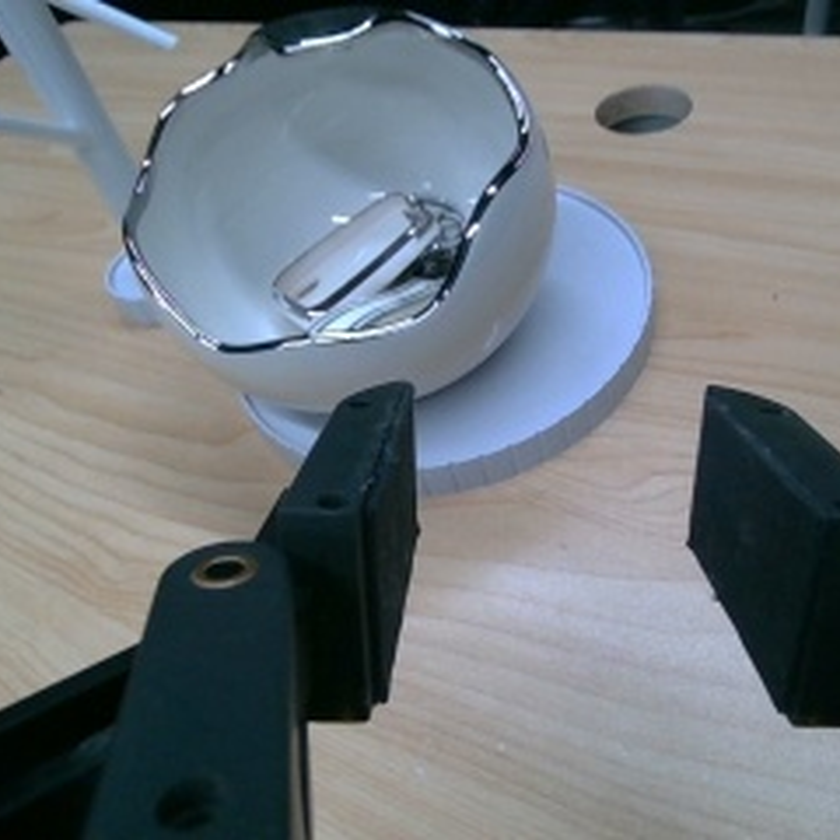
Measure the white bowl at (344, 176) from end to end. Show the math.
Real size ≈ 12.4 cm
Edges: (183, 340), (515, 84)
Size in pixels = √((515 - 183)² + (340 - 84)²) = 419 px
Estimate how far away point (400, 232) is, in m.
0.287
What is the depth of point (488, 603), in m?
0.228
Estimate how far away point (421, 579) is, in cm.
23.8
